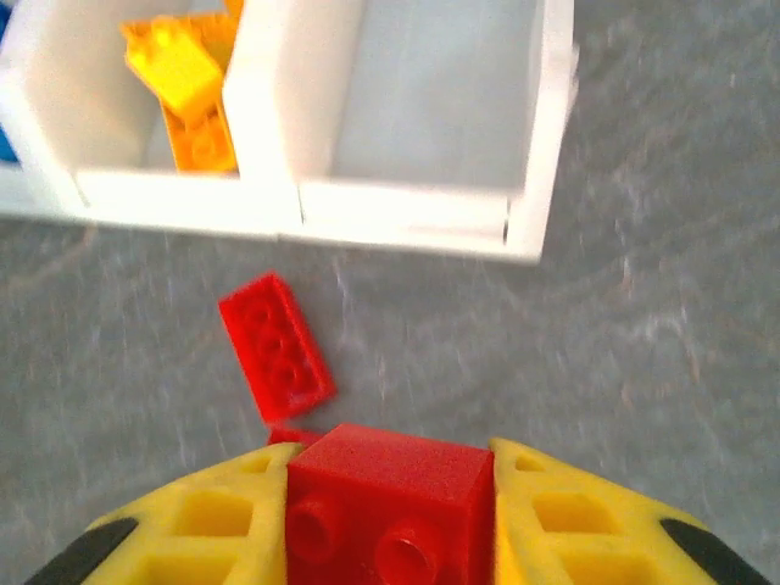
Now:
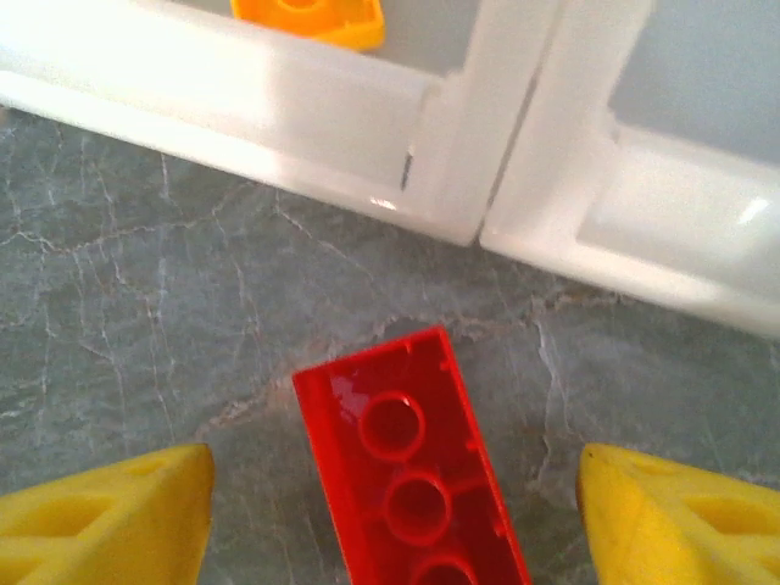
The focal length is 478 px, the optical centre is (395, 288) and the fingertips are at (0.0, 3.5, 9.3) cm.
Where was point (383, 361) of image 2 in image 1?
[254, 292]
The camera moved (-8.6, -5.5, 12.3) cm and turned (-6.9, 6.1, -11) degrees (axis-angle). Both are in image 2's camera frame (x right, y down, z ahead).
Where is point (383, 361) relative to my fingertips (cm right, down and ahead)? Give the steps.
Match in image 1: (254, 292)
Lens distortion: small
Corrected for the turn = (254, 292) rotated by (6.9, -6.1, 11) degrees = (203, 200)
Disparity in x = 203 - 383 = -180 px
Pixels from centre = 203 - 395 = -192 px
Depth = (focal length * move right - pixels from centre * move ahead) / disparity = (478 * (-8.6) - (-192) * 12.3) / (-180) = (-4110.8 - (-2361.6)) / (-180) = -1749.2 / (-180) = 9.7 cm
Right of the camera = (x - centre x) * depth / focal length = (383 - 395) * 9.7 / 478 = -0.2 cm
Down from the camera = (y - centre y) * depth / focal length = (361 - 288) * 9.7 / 478 = 1.5 cm
From the fingertips = (right, down, depth) - fingertips = (-0.2, 1.5, 9.7) - (0.0, 3.5, 9.3) = (-0.2, -2.0, 0.4) cm
Would the fingertips close on that exact spot? maybe
